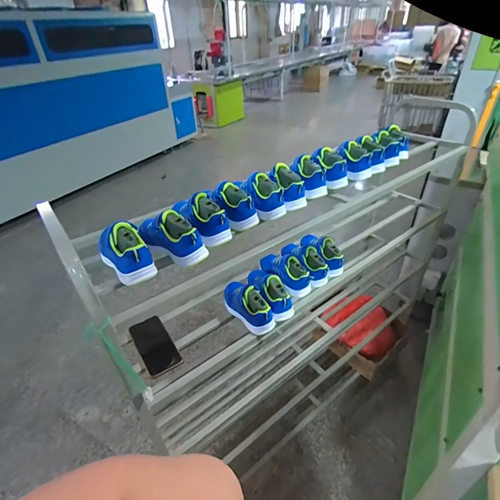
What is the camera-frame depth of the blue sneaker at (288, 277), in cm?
84.3
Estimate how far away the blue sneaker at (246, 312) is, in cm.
76.3
